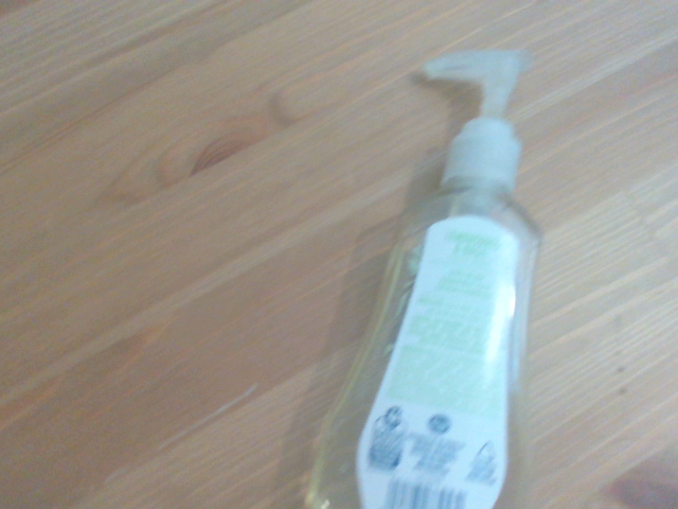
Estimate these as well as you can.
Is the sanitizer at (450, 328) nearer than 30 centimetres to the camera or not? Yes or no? yes
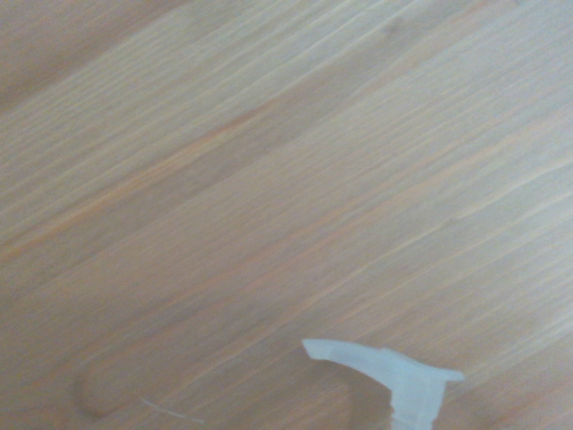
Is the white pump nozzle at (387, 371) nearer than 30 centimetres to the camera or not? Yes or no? yes
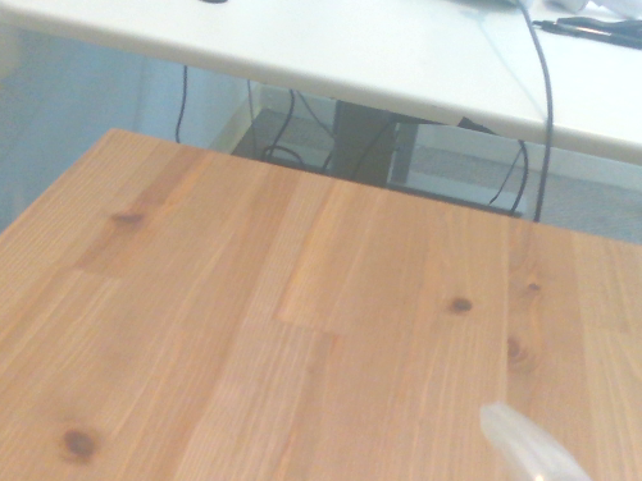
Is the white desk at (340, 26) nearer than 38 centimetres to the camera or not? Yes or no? no
